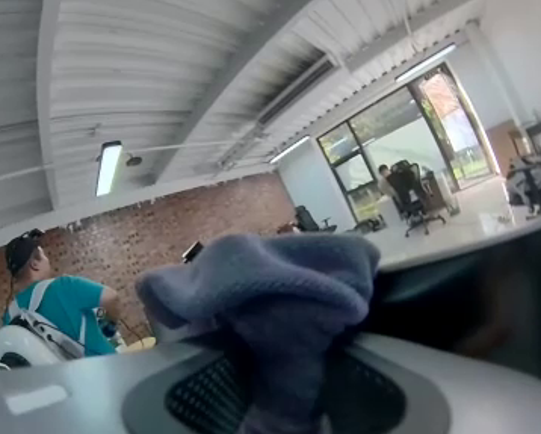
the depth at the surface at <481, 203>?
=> 258 cm
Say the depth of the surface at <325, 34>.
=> 214 cm
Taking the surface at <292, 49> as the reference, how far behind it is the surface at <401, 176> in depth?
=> 61 cm
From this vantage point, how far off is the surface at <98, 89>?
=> 160 cm
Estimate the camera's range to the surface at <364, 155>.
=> 479 cm
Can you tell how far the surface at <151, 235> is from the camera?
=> 366 cm
